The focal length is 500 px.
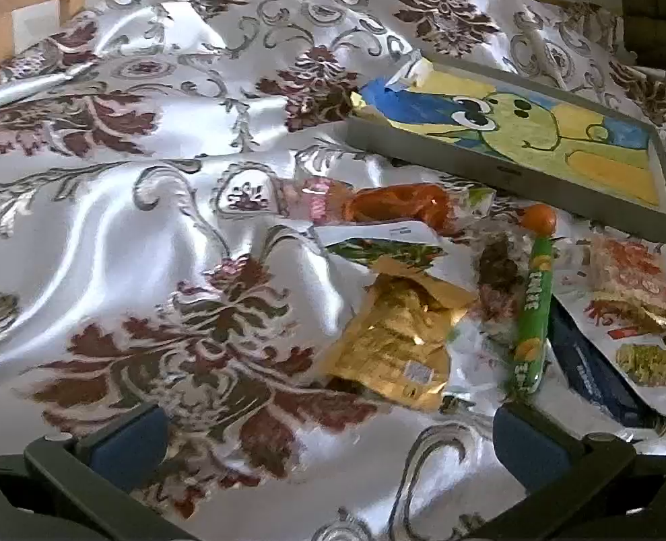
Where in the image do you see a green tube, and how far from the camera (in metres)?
[532, 321], 0.289 metres

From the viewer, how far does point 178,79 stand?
0.501 metres

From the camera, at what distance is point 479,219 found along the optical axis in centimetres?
40.1

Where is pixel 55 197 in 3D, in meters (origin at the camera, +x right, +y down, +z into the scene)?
(-0.150, -0.041, 0.242)

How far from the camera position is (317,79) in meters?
0.598

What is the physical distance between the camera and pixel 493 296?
318 millimetres

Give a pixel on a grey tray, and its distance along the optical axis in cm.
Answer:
(520, 176), 44.9 cm

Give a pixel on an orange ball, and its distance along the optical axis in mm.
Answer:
[539, 220], 408 mm

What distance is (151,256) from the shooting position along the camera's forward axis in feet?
0.903

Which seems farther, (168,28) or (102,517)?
(168,28)

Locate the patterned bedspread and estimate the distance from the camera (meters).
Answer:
[69, 240], 0.242 meters

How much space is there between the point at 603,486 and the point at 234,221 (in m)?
0.286

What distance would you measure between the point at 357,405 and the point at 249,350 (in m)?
0.073

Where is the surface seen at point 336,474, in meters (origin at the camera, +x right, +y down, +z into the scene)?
(0.001, 0.080, 0.186)

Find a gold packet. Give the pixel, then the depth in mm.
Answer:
(396, 341), 258 mm

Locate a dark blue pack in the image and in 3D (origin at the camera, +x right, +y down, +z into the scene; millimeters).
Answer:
(591, 371), at (156, 60, 270)

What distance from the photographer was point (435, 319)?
273mm

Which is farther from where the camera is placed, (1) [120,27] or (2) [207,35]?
(2) [207,35]

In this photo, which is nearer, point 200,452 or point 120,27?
point 200,452

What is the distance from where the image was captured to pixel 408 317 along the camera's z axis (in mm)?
267

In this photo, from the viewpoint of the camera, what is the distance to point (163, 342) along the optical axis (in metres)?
0.242

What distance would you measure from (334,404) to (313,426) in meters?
0.018

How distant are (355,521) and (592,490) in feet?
0.388
